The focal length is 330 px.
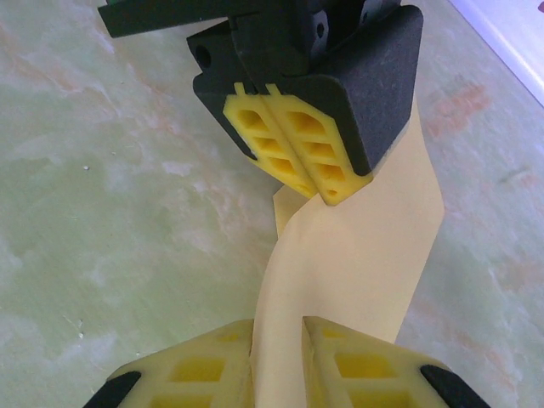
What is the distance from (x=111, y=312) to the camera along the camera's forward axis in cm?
12.5

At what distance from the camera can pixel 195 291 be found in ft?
0.466

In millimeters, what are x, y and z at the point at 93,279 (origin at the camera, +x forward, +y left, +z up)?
(127, 70, -29)

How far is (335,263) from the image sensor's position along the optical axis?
5.79 inches

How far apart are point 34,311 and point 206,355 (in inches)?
3.20

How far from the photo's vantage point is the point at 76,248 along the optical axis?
0.422 feet

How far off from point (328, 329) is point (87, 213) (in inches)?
4.30

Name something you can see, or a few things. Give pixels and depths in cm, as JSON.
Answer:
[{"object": "sheet", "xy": [357, 255], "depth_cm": 15.9}]

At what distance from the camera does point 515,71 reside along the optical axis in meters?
0.489

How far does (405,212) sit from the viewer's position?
195mm

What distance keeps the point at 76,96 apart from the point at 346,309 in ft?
0.530

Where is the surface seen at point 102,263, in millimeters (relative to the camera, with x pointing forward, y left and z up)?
(131, 68, -23)

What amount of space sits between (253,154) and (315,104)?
4.4 cm

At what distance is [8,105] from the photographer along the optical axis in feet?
0.461

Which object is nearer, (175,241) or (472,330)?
(175,241)

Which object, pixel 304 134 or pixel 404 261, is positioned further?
pixel 404 261

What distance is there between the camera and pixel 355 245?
0.523 feet

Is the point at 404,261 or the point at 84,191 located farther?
the point at 404,261
